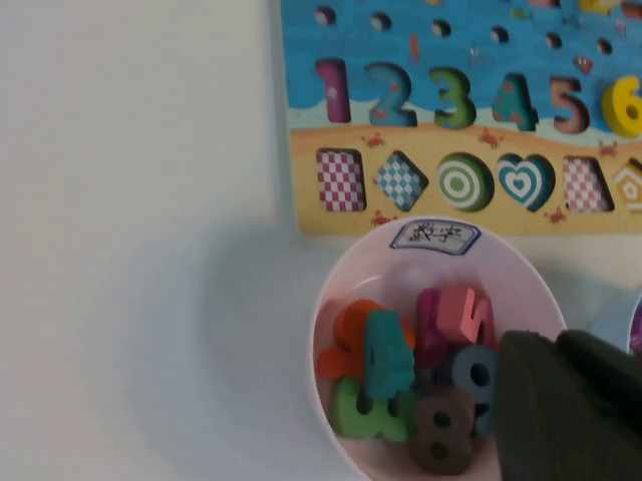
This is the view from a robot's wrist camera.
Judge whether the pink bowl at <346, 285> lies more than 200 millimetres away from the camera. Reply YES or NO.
YES.
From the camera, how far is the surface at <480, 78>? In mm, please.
Approx. 362 millimetres.
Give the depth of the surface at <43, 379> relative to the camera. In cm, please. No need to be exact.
Approx. 25 centimetres.
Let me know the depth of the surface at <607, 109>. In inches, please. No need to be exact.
Approx. 15 inches.
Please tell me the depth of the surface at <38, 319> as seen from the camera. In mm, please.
Approx. 256 millimetres.
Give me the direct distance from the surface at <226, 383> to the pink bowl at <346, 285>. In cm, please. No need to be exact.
Approx. 7 centimetres.
